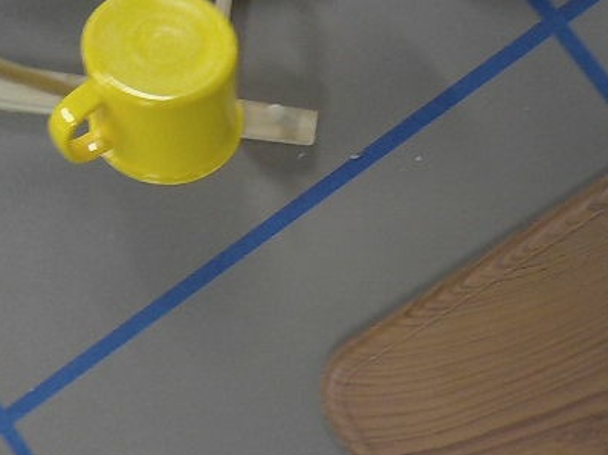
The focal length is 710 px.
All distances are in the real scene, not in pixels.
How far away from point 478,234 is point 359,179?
74 millimetres

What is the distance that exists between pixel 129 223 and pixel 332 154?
126 mm

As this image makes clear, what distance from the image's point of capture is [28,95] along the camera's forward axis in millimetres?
417

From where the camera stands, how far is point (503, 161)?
1.273ft

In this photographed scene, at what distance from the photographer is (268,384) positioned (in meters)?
0.41

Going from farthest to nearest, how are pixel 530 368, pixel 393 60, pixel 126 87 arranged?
pixel 393 60, pixel 530 368, pixel 126 87

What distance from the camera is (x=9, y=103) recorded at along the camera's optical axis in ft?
1.38

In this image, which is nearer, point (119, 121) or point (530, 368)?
point (119, 121)

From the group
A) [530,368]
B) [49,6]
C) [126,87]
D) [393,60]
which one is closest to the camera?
[126,87]

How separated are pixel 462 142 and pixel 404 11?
8.2 centimetres

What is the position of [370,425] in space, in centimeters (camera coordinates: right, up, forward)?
(3.6, -10.7, 38.8)

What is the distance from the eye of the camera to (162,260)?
1.384ft

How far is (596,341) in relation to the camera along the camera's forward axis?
367 millimetres

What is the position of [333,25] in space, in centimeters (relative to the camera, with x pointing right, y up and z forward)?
(1.7, 11.7, 40.4)

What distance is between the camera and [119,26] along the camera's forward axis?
31.1 cm

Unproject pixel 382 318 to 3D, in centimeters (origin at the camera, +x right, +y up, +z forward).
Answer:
(4.4, -5.1, 39.9)

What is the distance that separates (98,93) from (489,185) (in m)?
0.21

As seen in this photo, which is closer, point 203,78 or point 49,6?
point 203,78

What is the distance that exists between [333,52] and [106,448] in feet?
0.87

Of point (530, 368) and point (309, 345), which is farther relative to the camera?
point (309, 345)

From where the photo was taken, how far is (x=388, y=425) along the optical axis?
15.20 inches

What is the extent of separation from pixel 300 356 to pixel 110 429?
0.395ft

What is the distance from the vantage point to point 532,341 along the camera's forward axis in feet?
1.22
